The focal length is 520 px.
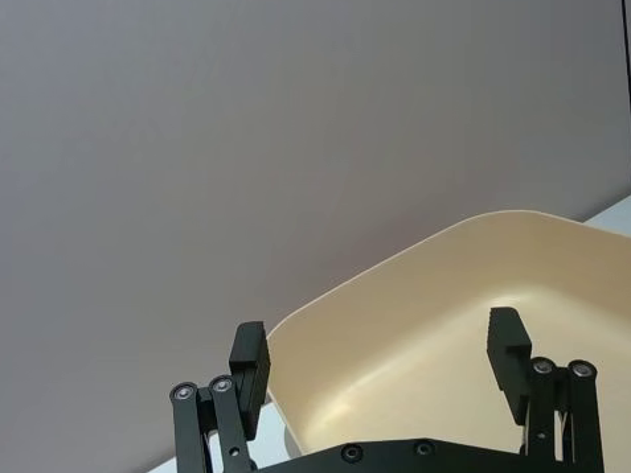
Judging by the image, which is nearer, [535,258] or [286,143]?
[286,143]

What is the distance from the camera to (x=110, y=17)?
0.301 meters

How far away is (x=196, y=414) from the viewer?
15.3 centimetres

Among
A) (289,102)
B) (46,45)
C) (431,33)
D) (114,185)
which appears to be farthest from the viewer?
(431,33)

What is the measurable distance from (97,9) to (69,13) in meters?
0.015

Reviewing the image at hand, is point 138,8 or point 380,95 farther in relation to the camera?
point 380,95

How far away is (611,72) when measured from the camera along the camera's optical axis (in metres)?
0.491

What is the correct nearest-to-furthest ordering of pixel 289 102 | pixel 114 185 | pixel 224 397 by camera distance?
1. pixel 224 397
2. pixel 114 185
3. pixel 289 102

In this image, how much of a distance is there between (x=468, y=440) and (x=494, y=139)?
0.257 meters

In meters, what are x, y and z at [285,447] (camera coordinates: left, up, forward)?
(0.021, -0.145, 0.359)

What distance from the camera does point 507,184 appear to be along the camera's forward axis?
467 mm

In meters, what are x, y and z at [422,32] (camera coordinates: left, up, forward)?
(-0.081, 0.155, 0.389)

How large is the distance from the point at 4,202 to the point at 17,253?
30 millimetres

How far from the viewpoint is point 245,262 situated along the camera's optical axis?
1.237 feet

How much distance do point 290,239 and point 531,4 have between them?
11.27 inches

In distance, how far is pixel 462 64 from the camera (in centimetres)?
41.2

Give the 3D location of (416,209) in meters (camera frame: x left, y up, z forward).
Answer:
(-0.084, 0.023, 0.430)

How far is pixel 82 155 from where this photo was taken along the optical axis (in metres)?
0.314

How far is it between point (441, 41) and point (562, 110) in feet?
0.521

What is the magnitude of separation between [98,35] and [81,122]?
5.0 cm

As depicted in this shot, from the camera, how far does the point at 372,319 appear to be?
0.384m

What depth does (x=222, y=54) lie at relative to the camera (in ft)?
1.089

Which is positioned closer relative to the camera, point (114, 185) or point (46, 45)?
point (46, 45)
